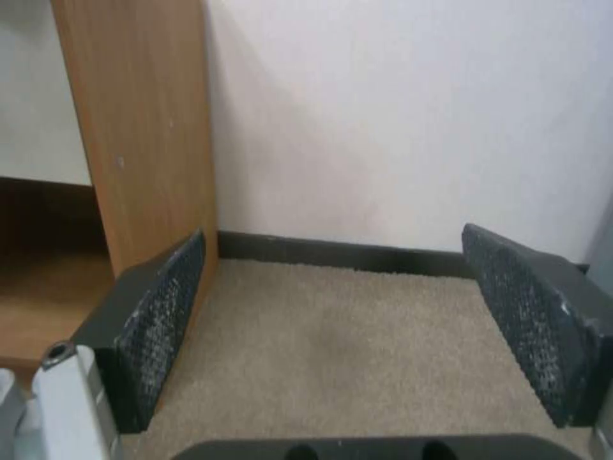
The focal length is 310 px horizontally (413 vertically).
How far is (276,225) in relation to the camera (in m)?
0.745

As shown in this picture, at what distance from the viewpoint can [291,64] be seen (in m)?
0.601

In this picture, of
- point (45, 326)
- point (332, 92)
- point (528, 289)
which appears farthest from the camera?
point (332, 92)

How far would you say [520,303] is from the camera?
92 millimetres

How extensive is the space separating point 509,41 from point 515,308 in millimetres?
641

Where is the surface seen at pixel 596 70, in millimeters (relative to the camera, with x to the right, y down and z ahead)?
(560, -229, 586)

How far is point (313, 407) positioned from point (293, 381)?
0.052 metres

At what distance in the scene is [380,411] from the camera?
0.512 meters

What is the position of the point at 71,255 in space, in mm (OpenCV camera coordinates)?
(-452, 38, 600)

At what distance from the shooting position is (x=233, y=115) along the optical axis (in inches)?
25.28

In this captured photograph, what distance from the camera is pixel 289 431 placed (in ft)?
1.580

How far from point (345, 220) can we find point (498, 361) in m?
0.375

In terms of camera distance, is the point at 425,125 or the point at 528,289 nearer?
the point at 528,289

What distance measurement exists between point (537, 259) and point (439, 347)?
58.5 centimetres

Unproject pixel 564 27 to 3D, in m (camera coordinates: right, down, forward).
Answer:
(0.476, -0.279, 0.560)

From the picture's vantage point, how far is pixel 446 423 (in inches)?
19.69

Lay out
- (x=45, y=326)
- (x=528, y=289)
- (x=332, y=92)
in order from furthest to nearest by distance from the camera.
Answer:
(x=332, y=92) → (x=45, y=326) → (x=528, y=289)

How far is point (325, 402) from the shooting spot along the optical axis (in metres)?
0.520

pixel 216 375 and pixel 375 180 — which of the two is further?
pixel 375 180

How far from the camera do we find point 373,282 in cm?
74.0

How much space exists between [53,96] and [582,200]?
0.957m

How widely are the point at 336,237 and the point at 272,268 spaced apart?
166mm

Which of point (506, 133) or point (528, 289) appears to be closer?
point (528, 289)
